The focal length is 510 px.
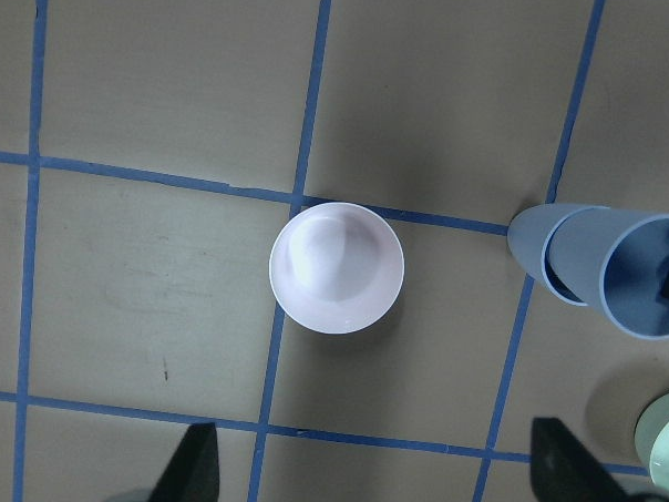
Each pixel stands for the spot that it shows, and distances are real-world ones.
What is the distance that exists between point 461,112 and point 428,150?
0.148 feet

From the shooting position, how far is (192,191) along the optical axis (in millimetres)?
475

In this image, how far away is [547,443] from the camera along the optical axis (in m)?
0.14

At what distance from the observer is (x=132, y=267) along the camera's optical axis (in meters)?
0.49

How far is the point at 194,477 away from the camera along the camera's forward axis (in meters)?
0.12

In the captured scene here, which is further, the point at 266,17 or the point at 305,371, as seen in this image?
the point at 305,371

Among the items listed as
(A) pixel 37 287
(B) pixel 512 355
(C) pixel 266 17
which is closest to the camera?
(C) pixel 266 17

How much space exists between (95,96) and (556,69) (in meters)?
0.42

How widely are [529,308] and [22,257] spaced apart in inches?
19.43

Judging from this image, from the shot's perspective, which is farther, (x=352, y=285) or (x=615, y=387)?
(x=615, y=387)

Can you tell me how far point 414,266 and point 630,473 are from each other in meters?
0.34

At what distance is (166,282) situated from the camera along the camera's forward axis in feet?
1.61

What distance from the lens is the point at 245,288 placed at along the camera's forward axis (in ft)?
1.63

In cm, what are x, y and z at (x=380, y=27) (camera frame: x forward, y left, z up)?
(45.2, -4.1, 19.9)

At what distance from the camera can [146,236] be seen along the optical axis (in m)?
0.48

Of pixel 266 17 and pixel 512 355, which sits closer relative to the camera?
pixel 266 17

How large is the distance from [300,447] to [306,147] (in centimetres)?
30.6

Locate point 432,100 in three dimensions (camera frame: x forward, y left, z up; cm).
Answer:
(46.8, -9.0, 13.8)

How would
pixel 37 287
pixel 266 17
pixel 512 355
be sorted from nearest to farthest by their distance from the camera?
pixel 266 17
pixel 37 287
pixel 512 355

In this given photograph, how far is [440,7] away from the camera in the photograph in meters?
0.45

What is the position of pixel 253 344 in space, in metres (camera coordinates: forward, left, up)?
(0.509, 0.081, -0.092)

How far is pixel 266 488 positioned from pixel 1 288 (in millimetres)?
331

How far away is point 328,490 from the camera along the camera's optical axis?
54.8 centimetres
